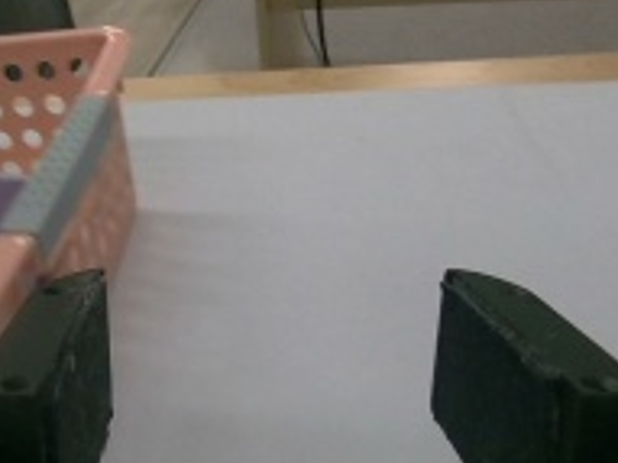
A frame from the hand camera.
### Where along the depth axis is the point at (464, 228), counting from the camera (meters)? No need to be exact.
Approximately 0.31 meters.

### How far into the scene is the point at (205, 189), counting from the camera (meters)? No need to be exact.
Approximately 0.34 meters.

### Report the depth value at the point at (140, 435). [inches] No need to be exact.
Approximately 9 inches.

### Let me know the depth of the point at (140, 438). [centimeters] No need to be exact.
Approximately 22 centimeters.

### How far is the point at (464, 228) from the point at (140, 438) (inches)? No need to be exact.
Approximately 6 inches.

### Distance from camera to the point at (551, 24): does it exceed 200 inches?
No.

